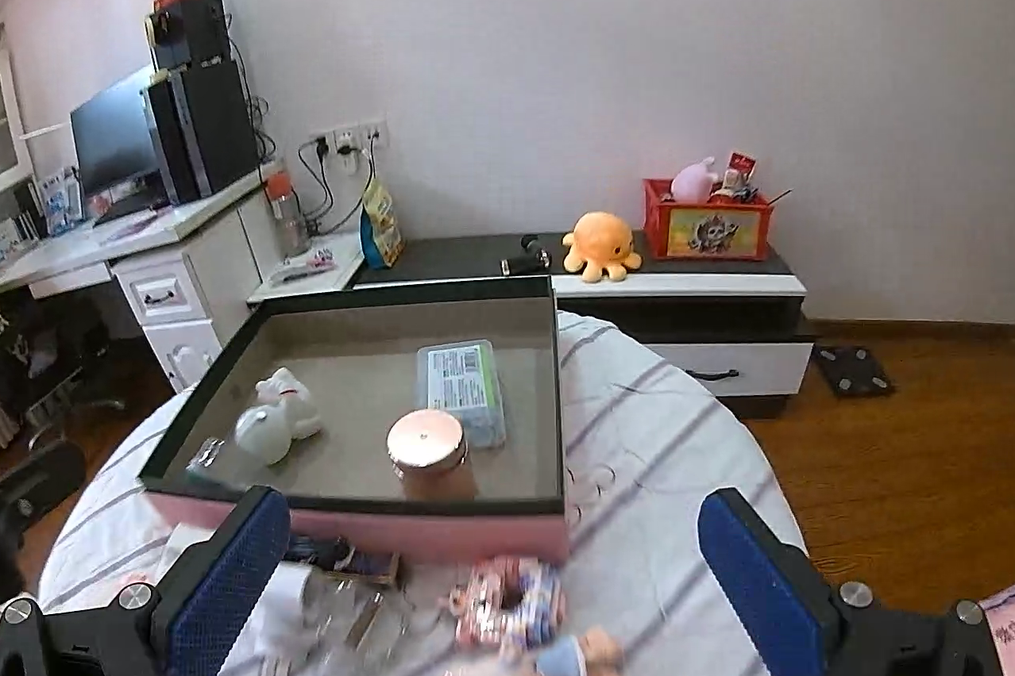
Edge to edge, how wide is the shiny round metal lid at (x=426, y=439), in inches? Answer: It's about 1.7 inches across.
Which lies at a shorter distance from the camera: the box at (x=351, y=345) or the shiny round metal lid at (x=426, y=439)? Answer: It looks like the shiny round metal lid is nearer.
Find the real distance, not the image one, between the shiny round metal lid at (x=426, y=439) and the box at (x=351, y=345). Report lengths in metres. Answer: About 0.213 metres apart.
